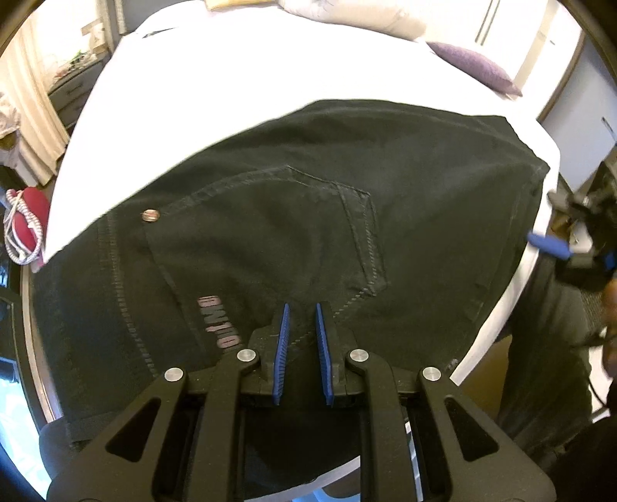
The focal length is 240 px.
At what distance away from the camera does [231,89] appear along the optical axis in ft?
1.05

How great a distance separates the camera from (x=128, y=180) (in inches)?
8.57

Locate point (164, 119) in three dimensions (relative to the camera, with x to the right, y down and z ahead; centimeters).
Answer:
(-20.6, -19.5, 27.3)

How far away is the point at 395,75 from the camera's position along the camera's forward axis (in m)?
0.45

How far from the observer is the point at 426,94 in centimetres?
41.7

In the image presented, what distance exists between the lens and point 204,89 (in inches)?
12.58

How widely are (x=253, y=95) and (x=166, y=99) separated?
0.535 feet

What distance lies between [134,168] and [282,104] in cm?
22.4

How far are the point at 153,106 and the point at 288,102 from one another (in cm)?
23.6

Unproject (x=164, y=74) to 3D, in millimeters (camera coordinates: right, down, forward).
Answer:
(-312, -400, 361)

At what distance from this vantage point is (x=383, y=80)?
1.341 feet

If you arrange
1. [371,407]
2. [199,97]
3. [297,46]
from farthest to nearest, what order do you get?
[297,46]
[199,97]
[371,407]

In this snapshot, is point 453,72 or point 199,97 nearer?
point 199,97

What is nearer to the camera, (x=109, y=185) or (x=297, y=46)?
(x=109, y=185)

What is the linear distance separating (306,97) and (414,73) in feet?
1.44

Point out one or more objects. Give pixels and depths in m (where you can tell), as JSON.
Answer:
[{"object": "metal rivet", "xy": [150, 215]}, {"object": "white cord", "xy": [26, 228]}, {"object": "white bed", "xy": [231, 77], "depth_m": 0.344}, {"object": "pink label", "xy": [218, 321]}, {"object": "white pillow", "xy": [346, 15]}, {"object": "purple pillow", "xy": [475, 70]}]

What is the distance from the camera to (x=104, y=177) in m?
0.22

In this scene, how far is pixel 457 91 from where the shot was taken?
1.641 feet
